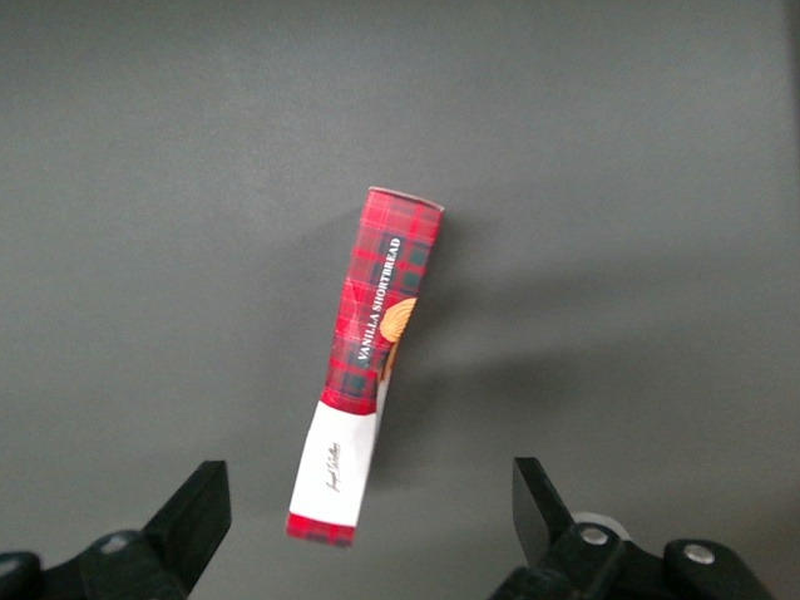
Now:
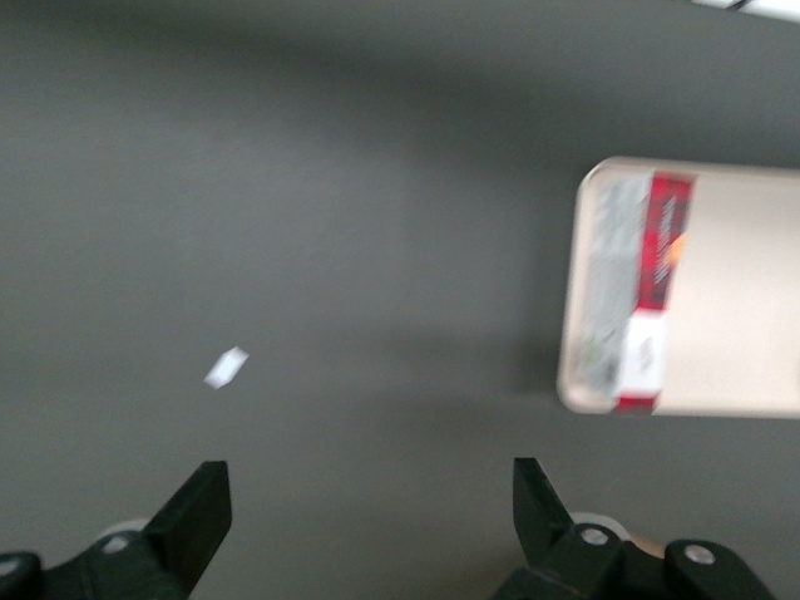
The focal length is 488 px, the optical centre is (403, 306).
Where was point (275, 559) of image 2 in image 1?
[495, 582]
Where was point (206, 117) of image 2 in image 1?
[227, 22]
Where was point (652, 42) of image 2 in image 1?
out of view
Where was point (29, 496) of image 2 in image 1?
hidden
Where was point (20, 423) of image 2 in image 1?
[140, 496]
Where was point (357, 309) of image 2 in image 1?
[511, 221]
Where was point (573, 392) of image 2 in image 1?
out of view
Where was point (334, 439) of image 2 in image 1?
[529, 409]
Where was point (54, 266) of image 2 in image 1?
[110, 291]
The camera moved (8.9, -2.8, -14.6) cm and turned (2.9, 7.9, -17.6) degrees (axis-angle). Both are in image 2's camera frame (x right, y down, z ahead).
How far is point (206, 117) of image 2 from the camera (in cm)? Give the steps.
Same point in image 1: (227, 22)
Lens distortion: small
Without the rotation = (227, 22) rotated by (-2.9, -7.9, 17.6) degrees = (249, -9)
Parallax in y = -9 - 117 = -126 px
Pixels from centre = -9 - 306 = -315 px
Depth = (focal length * move down - pixels from centre * move ahead) / parallax = (488 * (-2.8) - (-315) * (-14.6)) / (-126) = (-1366.4 - 4599) / (-126) = -5965.4 / (-126) = 47.3 cm
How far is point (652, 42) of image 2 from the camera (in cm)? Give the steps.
Same point in image 1: out of view, so can't triangulate
Estimated depth: about 49.5 cm
